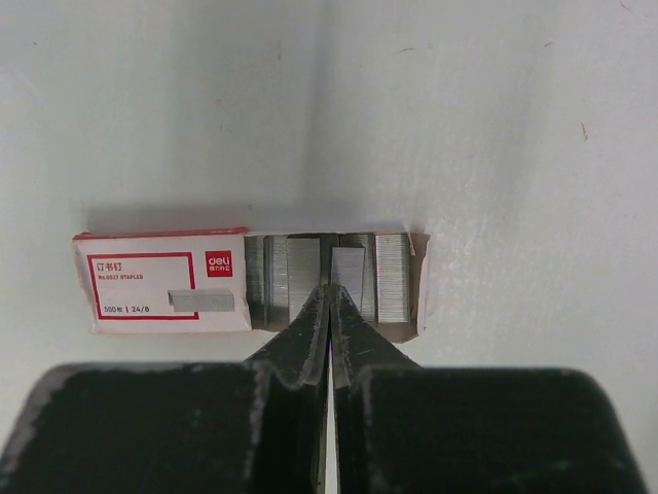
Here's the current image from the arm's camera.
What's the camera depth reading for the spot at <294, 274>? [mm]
152 mm
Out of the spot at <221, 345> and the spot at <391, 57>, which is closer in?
the spot at <391, 57>
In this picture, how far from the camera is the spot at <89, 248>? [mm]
150 mm
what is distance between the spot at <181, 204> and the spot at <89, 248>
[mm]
38 mm
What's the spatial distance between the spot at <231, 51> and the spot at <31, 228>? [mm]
108 mm
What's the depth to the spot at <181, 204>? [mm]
155 mm
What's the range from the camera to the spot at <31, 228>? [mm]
161 mm
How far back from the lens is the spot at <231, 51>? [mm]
143 mm
